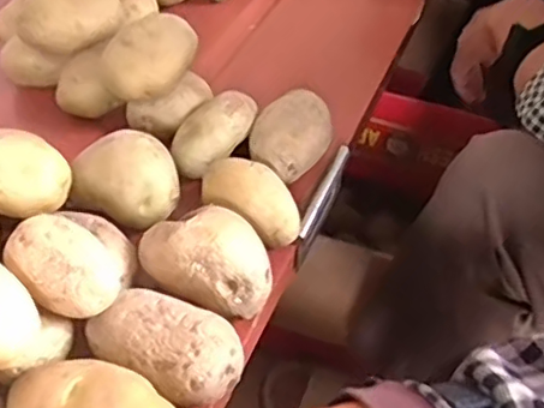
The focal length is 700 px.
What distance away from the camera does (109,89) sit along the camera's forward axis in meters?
0.543

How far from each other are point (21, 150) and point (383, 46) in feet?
1.298

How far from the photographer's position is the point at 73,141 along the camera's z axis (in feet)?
1.859

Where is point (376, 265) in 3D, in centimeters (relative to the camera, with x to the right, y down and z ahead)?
(10.5, 6.2, 69.6)

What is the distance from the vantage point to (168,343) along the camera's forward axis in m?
0.392

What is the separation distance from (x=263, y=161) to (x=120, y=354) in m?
0.180

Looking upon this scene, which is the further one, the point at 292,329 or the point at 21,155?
the point at 292,329

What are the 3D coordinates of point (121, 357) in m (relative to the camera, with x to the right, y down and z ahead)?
(-0.084, 0.086, 0.394)

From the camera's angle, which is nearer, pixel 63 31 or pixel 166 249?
pixel 166 249

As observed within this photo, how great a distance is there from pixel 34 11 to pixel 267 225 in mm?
254

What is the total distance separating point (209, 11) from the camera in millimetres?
711

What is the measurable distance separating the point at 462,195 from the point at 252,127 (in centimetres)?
16.3

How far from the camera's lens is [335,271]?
28.19 inches

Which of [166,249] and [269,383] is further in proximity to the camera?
[269,383]

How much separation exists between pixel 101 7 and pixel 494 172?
0.329 metres

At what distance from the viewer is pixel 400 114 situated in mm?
867

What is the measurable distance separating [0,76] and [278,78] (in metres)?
0.298

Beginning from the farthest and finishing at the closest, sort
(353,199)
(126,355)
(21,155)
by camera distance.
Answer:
(353,199)
(21,155)
(126,355)

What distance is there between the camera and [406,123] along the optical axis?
2.855ft

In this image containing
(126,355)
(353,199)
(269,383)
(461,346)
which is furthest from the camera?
(353,199)

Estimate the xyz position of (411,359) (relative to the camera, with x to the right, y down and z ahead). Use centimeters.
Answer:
(12.3, 13.8, 61.5)

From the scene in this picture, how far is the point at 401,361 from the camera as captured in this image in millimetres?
622

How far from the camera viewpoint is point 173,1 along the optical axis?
698mm
